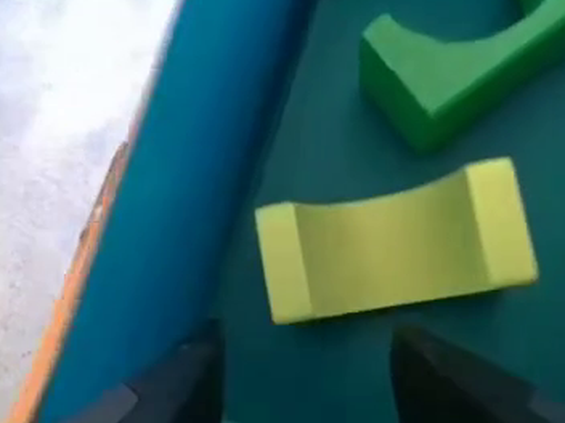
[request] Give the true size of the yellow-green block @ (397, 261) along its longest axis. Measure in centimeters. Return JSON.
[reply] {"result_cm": 5.9}
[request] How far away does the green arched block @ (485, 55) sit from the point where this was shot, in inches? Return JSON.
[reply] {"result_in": 4.7}
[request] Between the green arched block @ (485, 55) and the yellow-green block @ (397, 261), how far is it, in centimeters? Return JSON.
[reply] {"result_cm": 5.2}
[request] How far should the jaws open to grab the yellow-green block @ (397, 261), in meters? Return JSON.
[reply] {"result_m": 0.028}
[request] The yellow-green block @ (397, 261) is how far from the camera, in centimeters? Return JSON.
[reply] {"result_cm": 12.6}
